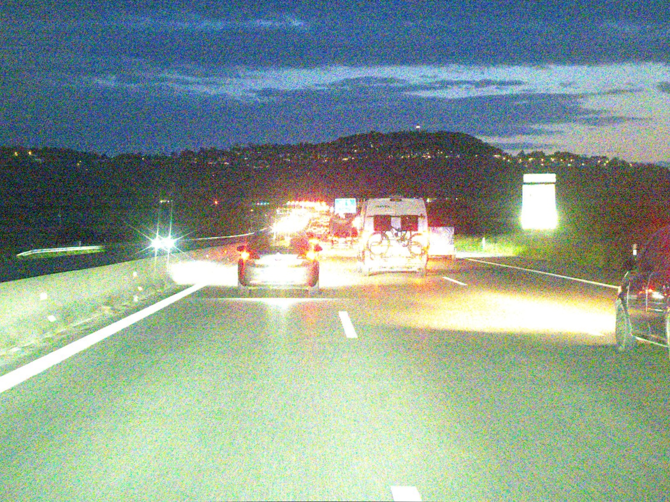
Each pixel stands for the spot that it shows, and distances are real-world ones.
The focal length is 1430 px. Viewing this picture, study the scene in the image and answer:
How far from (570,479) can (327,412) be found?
11.2 ft

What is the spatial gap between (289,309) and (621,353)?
32.9ft

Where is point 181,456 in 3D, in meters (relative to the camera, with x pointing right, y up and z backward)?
(-1.04, -1.39, -9.76)

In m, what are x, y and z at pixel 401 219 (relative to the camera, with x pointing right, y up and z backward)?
(2.01, 0.93, -43.07)

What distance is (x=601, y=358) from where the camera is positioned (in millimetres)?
17090

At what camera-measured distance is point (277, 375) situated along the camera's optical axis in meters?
15.0

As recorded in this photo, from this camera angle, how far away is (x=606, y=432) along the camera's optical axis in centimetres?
1100

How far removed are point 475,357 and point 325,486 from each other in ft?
29.6

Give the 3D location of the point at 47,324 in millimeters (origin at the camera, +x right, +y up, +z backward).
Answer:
(-3855, -977, -19205)

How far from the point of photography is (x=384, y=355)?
17472 mm

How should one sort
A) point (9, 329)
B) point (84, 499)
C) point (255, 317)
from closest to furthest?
point (84, 499)
point (9, 329)
point (255, 317)

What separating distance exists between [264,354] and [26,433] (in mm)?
7108

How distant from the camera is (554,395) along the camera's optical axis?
43.7ft

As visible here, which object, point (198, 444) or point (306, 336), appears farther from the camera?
point (306, 336)

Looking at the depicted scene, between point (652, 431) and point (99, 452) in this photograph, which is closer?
point (99, 452)

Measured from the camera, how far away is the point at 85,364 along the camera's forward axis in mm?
16053

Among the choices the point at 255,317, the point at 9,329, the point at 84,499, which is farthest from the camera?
the point at 255,317

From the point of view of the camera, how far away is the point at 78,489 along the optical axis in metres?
8.56

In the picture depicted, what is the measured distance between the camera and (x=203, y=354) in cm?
1740

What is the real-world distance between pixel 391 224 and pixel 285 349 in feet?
82.1

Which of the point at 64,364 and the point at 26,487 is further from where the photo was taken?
the point at 64,364

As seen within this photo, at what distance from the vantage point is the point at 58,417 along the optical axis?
1173cm

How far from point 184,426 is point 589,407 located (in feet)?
12.0
